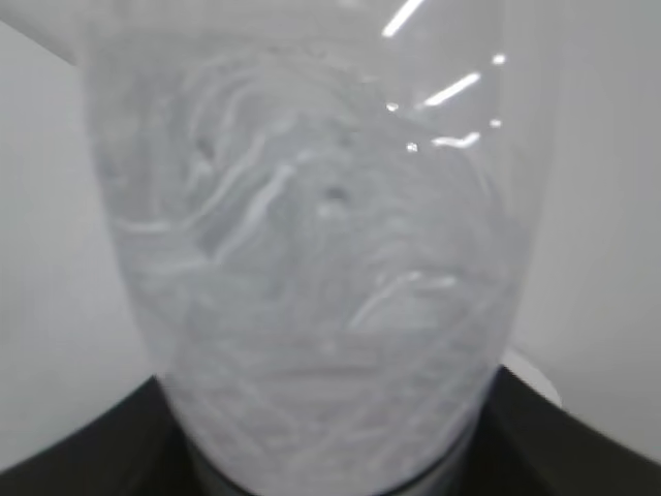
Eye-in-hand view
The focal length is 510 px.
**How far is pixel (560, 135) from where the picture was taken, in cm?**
Its depth is about 39.5 cm.

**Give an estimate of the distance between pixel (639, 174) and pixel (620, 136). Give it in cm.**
The distance is about 3.6 cm.

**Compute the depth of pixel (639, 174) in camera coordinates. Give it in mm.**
400 mm or so.

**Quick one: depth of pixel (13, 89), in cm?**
Roughly 37.1 cm from the viewpoint.

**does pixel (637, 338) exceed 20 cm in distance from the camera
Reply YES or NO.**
YES

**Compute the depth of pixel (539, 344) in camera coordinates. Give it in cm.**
It's roughly 49.7 cm from the lens.

